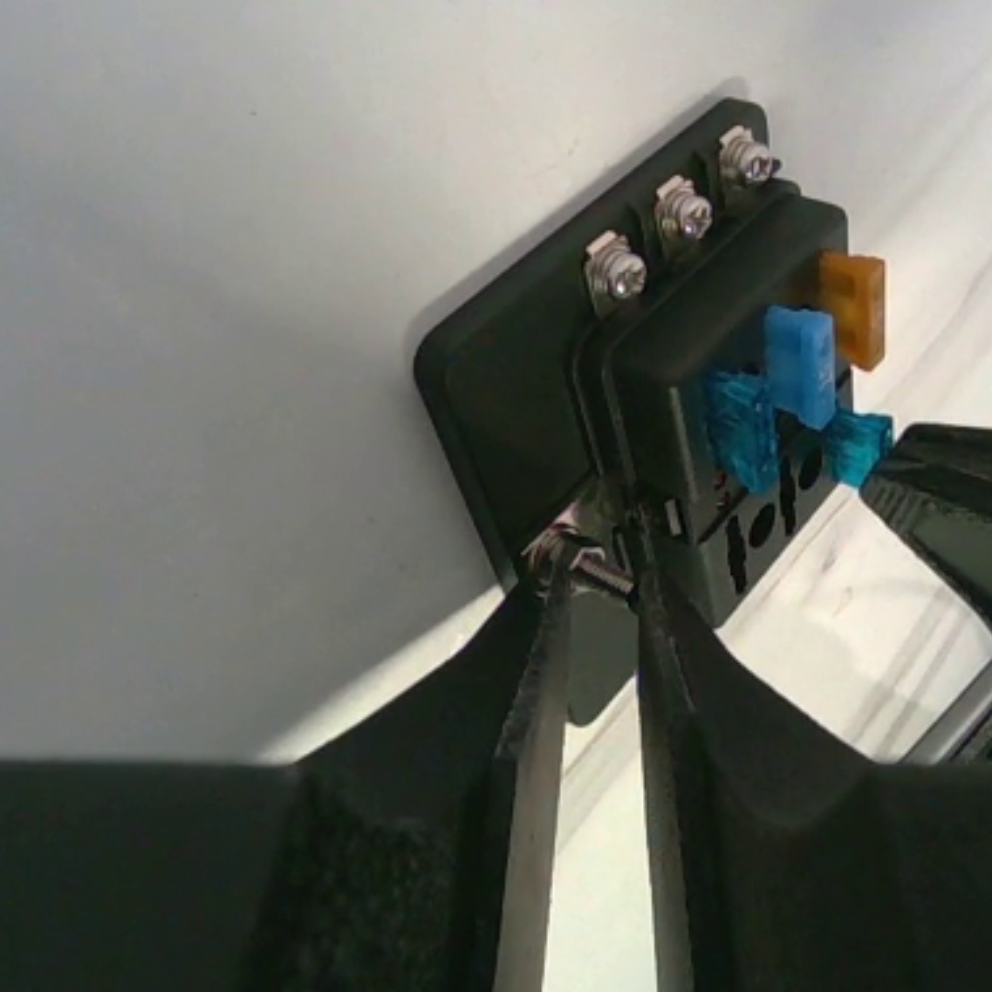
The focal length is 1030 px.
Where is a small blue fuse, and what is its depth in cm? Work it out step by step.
Location: (859, 438)
Edges: (824, 446), (889, 452)
Size in pixels = √((889 − 824)² + (452 − 446)²) = 65 px
Real size ≈ 1.1 cm
Depth = focal length × real size ÷ size in pixels = 1030 × 1.1 ÷ 65 = 17.4 cm
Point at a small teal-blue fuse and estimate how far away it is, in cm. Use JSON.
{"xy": [797, 333], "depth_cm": 14.6}
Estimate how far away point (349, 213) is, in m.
0.112
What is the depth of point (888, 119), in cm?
20.0
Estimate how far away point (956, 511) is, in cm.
15.4
